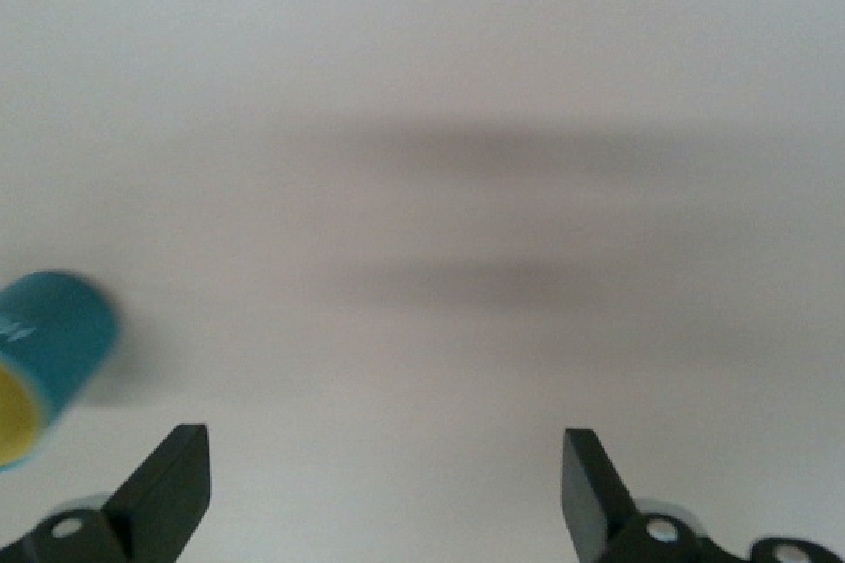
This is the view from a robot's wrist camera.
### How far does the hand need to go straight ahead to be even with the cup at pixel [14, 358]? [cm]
14.6

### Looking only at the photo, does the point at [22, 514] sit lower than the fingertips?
yes

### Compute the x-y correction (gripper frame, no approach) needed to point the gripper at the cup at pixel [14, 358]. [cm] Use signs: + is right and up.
-20.5, -2.9

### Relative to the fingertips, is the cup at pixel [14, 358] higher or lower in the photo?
higher

